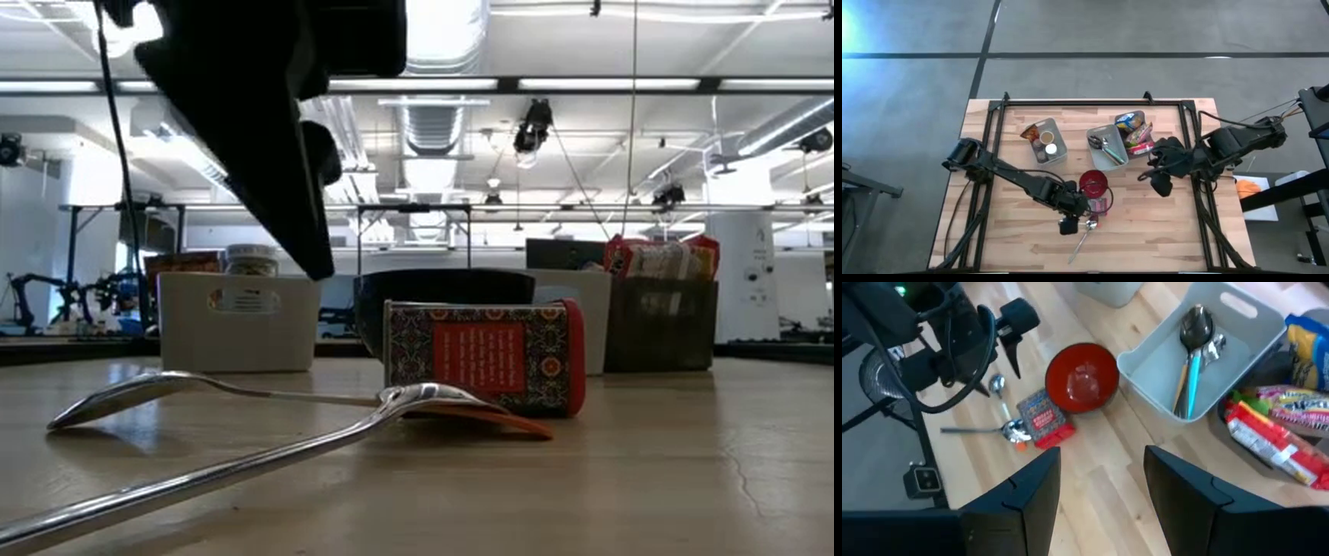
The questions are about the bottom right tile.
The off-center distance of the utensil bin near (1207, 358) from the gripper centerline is 18.5 cm to the right.
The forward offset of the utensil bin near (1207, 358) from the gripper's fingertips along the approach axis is 30.6 cm.
